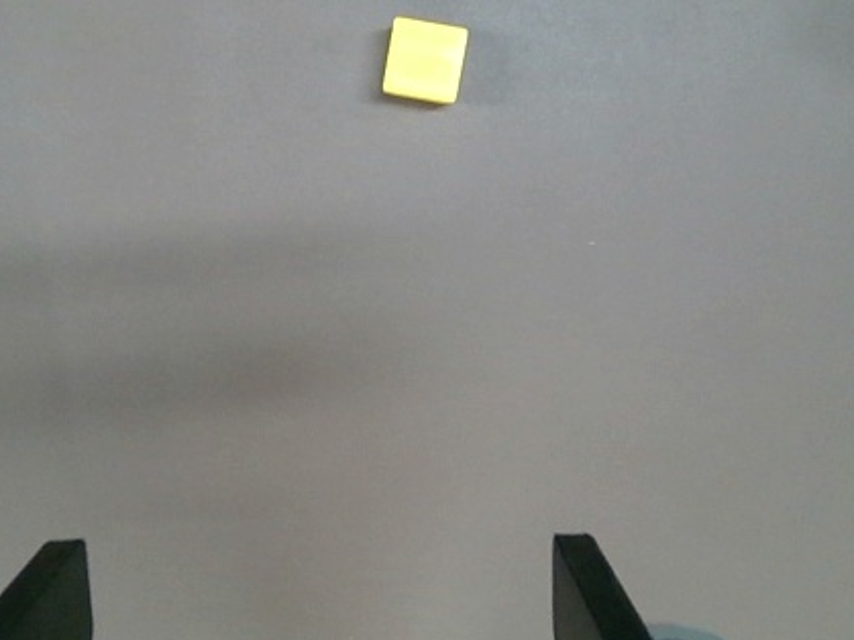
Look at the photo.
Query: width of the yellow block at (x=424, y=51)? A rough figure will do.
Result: 50 mm
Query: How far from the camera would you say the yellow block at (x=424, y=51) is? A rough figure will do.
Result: 518 mm
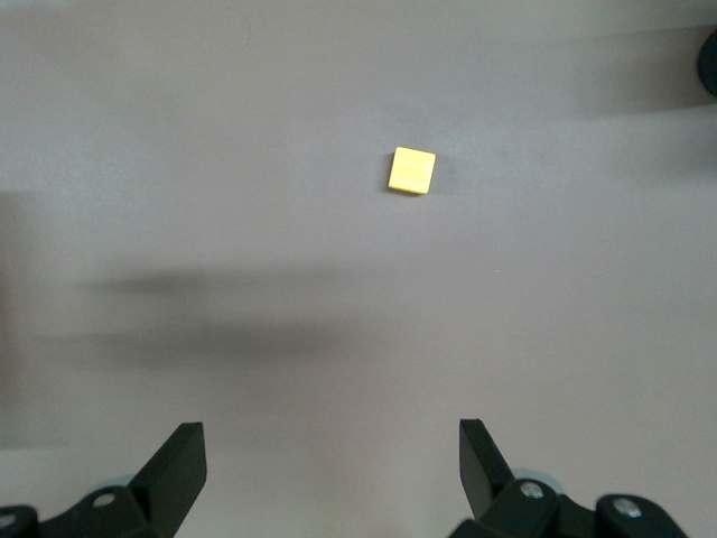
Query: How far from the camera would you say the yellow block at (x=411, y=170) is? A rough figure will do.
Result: 536 mm
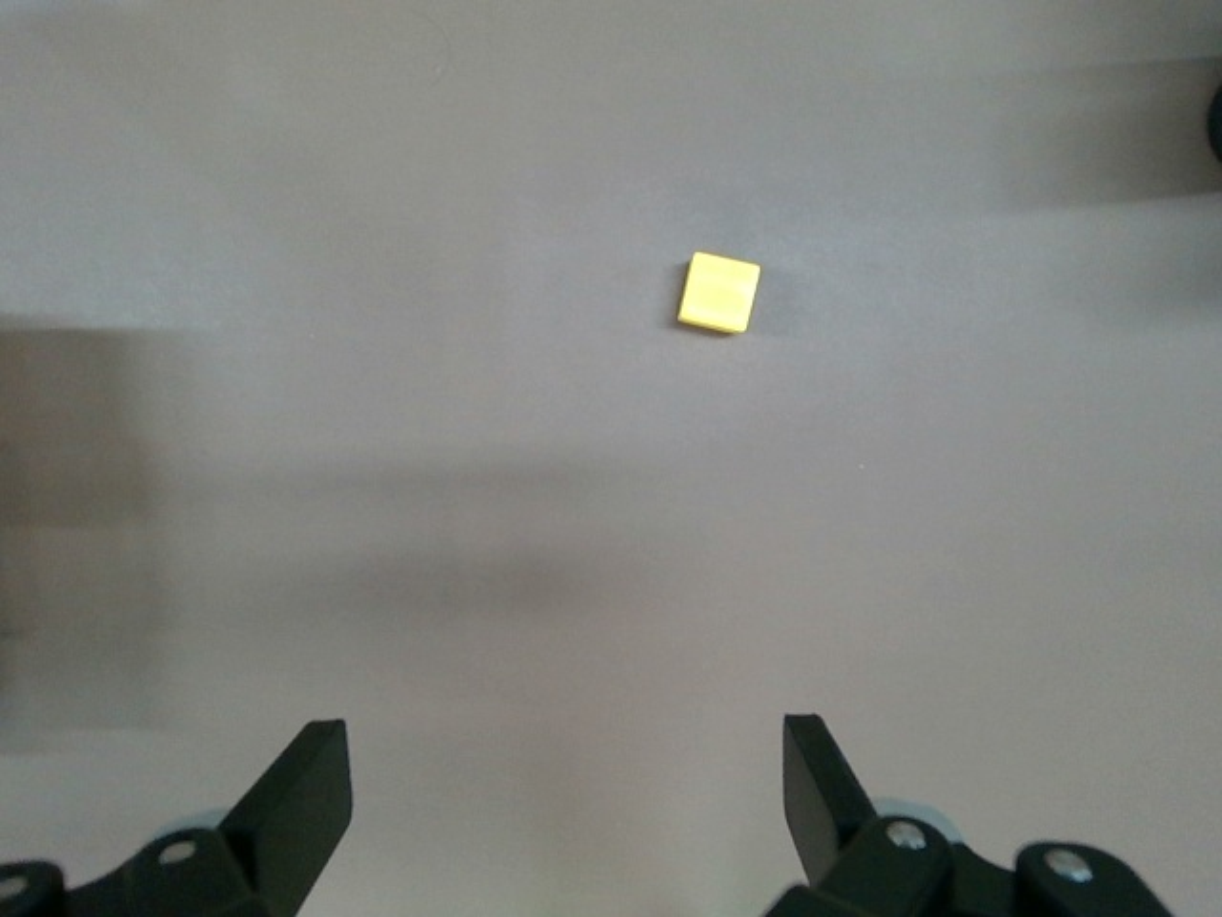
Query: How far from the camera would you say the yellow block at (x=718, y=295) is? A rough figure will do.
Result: 538 mm
